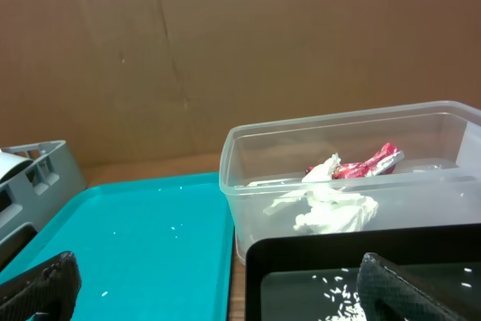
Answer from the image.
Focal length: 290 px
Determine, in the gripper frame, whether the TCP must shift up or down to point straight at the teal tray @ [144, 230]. down
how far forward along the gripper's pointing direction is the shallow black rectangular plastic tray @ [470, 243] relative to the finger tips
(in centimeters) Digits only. 15.2
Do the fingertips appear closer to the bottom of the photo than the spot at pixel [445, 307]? no
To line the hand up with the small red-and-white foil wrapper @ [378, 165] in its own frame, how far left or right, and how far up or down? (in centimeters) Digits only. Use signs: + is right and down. 22.6, 10.5
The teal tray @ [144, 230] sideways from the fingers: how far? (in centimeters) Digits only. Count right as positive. -10.9
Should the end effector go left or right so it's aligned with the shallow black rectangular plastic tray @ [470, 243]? right
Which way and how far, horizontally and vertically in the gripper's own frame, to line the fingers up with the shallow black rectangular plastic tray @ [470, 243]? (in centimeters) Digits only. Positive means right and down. 24.4, 11.7
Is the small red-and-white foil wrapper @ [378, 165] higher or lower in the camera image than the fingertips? higher
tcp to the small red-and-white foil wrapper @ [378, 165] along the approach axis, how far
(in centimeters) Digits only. 30.1
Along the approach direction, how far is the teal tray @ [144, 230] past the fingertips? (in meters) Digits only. 0.275
